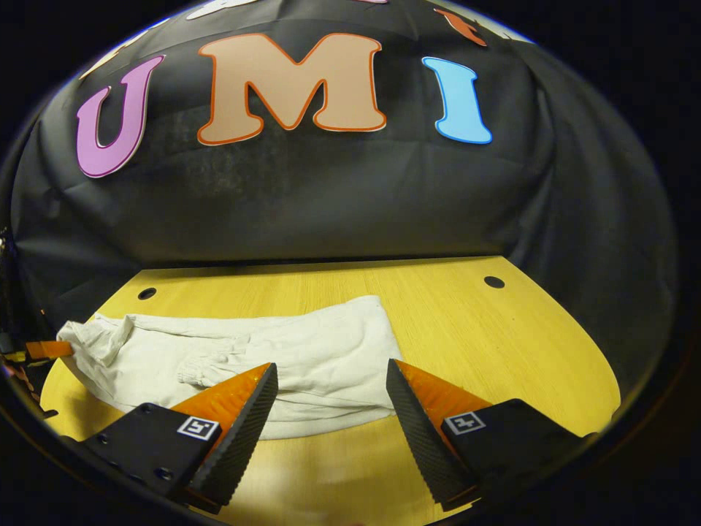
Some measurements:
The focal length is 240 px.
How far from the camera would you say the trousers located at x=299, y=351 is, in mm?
271
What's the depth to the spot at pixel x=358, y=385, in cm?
23.1
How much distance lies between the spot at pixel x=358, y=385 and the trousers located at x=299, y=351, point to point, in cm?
9.0
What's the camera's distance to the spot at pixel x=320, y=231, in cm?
50.3
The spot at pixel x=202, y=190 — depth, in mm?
391
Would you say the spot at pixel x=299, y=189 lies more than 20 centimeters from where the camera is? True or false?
True
